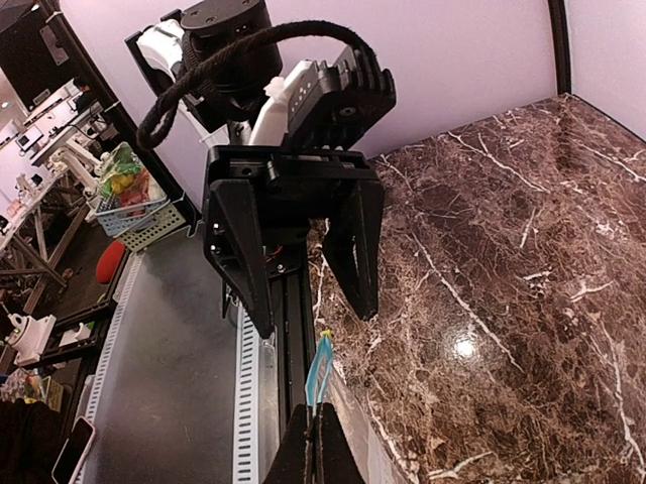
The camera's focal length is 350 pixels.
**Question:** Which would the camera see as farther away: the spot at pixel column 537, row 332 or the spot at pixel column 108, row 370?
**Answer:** spot at pixel column 108, row 370

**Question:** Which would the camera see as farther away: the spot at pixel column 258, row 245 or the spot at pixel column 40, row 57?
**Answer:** spot at pixel column 40, row 57

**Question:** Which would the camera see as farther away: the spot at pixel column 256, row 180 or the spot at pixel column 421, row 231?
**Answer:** spot at pixel column 421, row 231

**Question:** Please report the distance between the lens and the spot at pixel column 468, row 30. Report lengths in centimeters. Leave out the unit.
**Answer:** 59.3

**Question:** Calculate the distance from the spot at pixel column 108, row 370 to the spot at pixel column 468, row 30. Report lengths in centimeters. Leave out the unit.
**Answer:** 103.9

